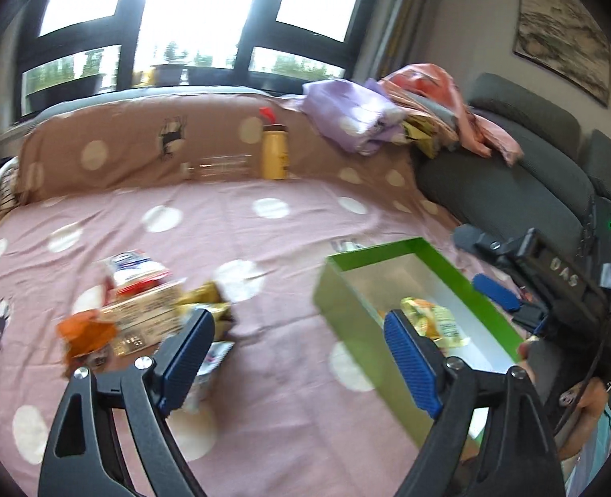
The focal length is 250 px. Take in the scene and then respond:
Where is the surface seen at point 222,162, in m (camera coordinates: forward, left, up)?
(0.513, 0.189, 0.194)

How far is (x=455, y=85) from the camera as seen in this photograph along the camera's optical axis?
1.986ft

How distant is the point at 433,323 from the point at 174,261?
336 millimetres

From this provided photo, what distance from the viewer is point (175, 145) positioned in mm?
467

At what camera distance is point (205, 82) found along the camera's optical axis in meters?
0.938

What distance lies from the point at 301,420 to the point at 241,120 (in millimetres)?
592

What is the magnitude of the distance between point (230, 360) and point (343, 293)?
5.33 inches

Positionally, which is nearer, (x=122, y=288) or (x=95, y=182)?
(x=122, y=288)

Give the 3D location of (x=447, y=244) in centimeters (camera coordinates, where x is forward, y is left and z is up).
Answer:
(55.2, -35.9, 1.0)

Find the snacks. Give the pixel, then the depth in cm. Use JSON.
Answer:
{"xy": [141, 306], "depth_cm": 20.8}

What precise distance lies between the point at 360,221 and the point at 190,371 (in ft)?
1.502

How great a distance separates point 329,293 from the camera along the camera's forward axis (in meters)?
0.274

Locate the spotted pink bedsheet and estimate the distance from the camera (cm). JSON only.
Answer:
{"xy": [261, 233], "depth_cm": 39.2}

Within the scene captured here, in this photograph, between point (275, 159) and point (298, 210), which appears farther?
point (275, 159)

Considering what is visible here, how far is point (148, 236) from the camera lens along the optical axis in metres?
0.321

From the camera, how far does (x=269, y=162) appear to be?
0.551 meters

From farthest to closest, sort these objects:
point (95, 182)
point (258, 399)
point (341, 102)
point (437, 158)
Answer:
point (437, 158) > point (341, 102) > point (95, 182) > point (258, 399)

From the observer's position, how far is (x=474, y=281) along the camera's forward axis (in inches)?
8.05

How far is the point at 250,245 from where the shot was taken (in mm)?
365
